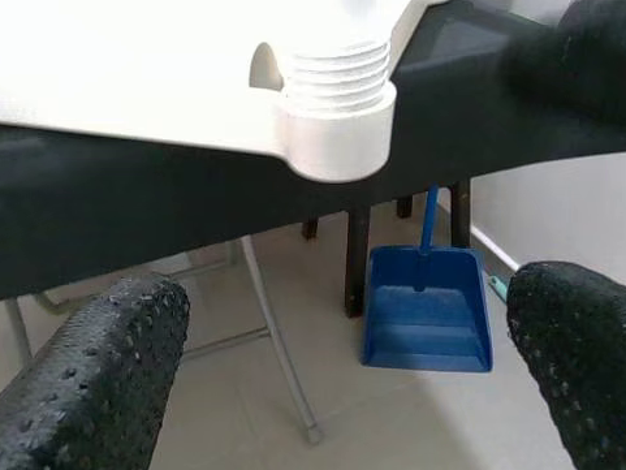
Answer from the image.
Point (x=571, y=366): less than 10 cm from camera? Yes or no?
Yes
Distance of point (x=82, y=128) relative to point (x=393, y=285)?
91.8 cm
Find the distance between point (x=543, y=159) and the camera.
47.3 cm
